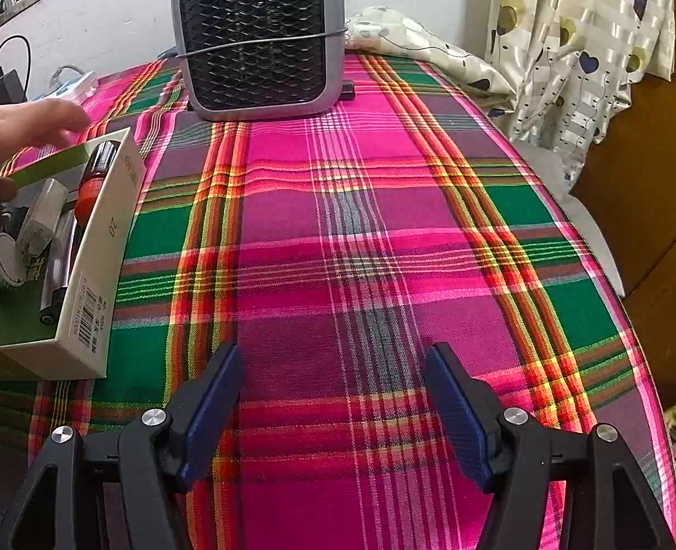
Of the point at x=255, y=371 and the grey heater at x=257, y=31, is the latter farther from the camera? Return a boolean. True
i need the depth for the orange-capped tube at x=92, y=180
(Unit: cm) 14.3cm or so.
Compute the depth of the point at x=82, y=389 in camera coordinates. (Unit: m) Somewhere near 0.109m.
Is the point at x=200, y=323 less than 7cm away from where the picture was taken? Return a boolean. False
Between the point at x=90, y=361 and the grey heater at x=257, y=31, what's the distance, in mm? 202mm
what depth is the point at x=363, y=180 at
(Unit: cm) 18.5cm from the camera.
